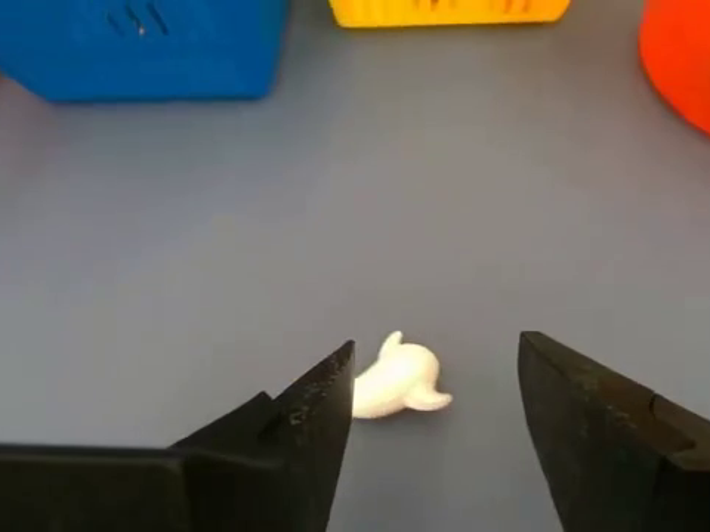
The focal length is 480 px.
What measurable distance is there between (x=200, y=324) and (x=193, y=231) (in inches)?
1.31

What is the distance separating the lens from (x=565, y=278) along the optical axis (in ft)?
0.47

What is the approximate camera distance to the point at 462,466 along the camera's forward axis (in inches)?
4.74

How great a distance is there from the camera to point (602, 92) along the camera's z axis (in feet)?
0.57

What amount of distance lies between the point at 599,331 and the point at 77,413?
0.15m

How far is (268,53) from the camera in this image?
173mm

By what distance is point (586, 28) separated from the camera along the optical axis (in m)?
0.19

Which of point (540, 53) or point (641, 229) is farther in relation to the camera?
point (540, 53)

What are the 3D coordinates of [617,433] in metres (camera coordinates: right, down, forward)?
(0.036, 0.023, 0.064)

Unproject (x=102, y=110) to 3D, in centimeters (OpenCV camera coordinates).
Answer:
(-9.6, -6.0, 18.8)

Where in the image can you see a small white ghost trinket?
(400,379)

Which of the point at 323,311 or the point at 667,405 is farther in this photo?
the point at 323,311

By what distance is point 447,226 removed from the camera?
15.3cm

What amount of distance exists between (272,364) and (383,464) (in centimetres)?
4.1

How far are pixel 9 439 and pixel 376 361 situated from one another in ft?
0.33

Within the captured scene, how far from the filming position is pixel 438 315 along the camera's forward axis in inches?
5.50

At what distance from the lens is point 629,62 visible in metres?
0.18

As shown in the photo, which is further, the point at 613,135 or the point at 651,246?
the point at 613,135
